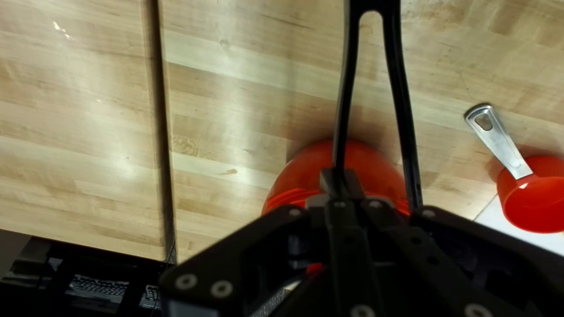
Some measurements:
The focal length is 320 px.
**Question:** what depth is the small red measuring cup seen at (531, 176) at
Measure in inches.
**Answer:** 10.2 inches.

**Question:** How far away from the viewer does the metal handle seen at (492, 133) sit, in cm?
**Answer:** 25.3 centimeters.

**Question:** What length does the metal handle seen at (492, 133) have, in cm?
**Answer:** 7.0 centimeters.

